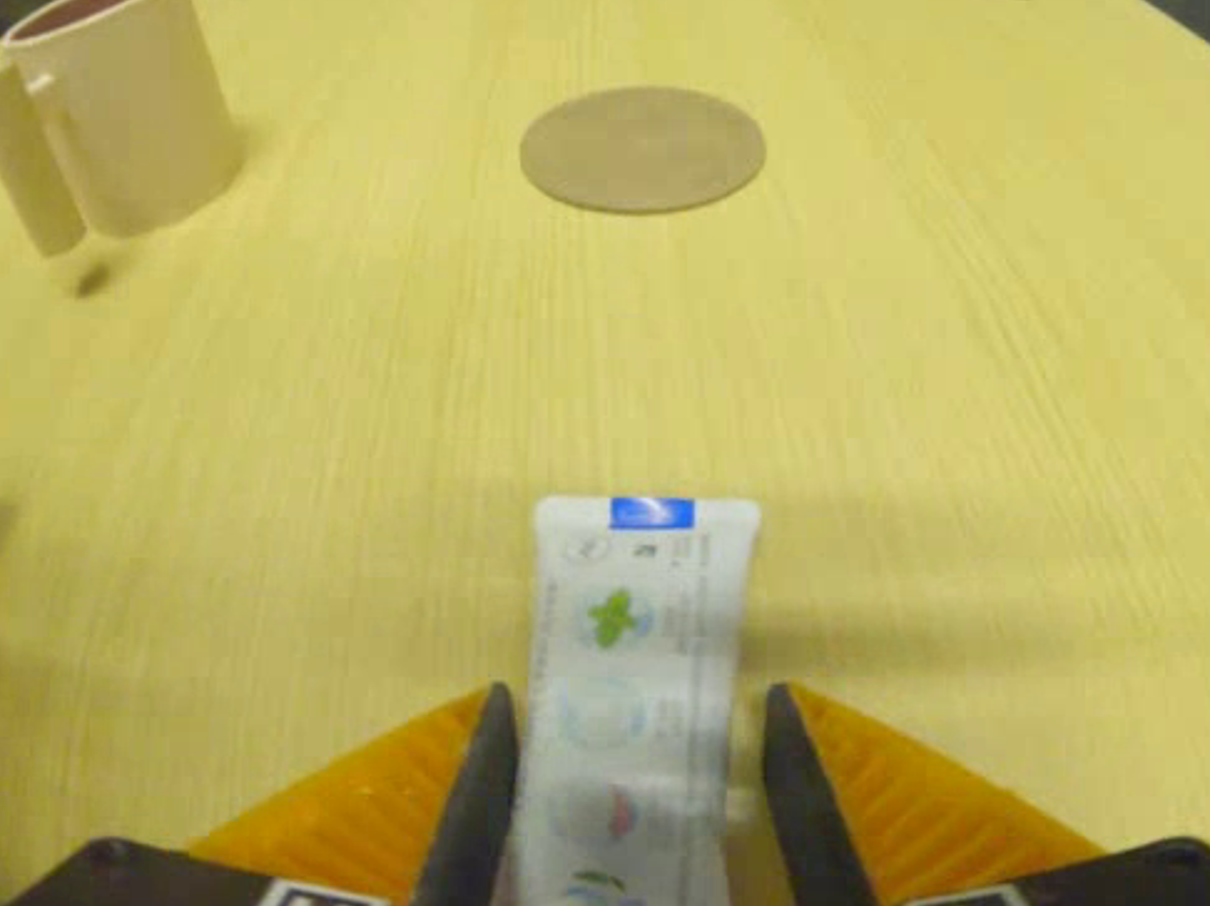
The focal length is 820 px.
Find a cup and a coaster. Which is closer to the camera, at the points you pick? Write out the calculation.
Cup: at (120, 100), depth: about 24.2 cm
Coaster: at (643, 150), depth: about 29.7 cm
Compare the depths: 24.2 < 29.7
Closer: cup
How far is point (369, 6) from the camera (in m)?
0.45
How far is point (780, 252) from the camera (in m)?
0.25
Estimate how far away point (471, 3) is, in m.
0.43
